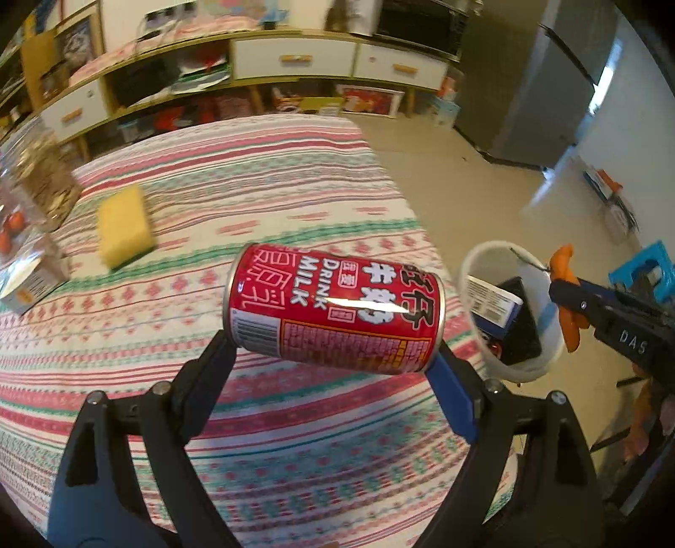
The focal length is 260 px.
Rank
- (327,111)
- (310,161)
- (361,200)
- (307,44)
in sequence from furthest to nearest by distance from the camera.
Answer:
(327,111), (307,44), (310,161), (361,200)

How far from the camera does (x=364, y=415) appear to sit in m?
0.157

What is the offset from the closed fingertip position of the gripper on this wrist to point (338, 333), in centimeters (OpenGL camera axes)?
(0.4, 1.2, 4.5)

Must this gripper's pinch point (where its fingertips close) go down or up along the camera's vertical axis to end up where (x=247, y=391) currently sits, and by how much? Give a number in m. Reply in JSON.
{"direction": "down", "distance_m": 0.053}

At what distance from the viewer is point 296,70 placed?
79.3 centimetres

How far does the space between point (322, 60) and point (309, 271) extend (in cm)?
105.3

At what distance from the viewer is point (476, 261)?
11.25 inches

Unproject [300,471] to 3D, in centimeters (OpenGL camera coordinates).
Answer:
(-1.7, -13.5, -13.0)

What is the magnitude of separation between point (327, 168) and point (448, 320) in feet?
0.713

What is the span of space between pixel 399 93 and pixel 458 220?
716 mm

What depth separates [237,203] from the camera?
9.91 inches

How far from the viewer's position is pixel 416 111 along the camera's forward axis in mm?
1197

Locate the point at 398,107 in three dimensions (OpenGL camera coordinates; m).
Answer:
(0.377, 0.824, -1.144)

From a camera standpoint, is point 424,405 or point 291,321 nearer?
point 291,321

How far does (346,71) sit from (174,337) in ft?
3.599

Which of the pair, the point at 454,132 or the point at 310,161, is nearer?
the point at 310,161

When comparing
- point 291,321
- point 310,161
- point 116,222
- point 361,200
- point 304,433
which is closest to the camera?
point 291,321

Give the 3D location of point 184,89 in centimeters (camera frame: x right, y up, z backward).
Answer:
(-52.1, 64.6, -68.4)

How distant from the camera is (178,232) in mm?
225

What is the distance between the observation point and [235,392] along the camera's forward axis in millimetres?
158

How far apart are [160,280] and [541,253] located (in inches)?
44.48

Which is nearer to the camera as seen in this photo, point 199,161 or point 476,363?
point 476,363

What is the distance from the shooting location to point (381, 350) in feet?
0.285

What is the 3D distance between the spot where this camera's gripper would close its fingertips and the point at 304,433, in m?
0.081

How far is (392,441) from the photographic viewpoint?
0.479 feet

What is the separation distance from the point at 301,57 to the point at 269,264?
1.025m

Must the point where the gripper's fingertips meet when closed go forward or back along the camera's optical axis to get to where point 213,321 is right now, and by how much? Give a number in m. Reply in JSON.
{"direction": "forward", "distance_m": 0.054}
